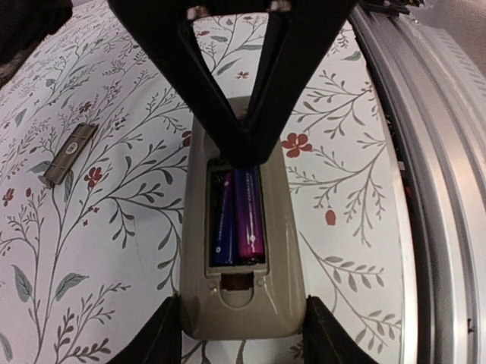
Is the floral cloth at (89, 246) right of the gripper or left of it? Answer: I'm going with left.
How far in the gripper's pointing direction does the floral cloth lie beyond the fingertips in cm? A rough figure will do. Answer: Approx. 3 cm.
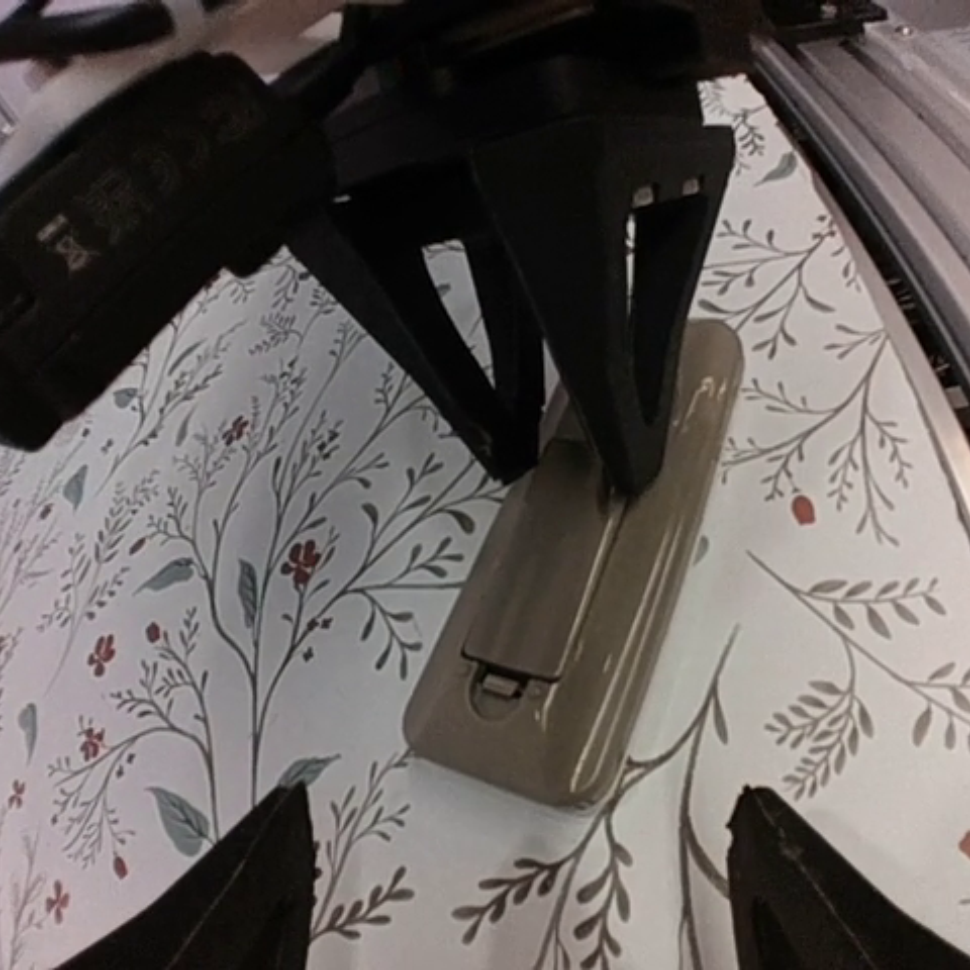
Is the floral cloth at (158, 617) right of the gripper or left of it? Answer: I'm going with left.
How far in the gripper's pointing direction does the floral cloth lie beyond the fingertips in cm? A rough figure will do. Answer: Approx. 11 cm.
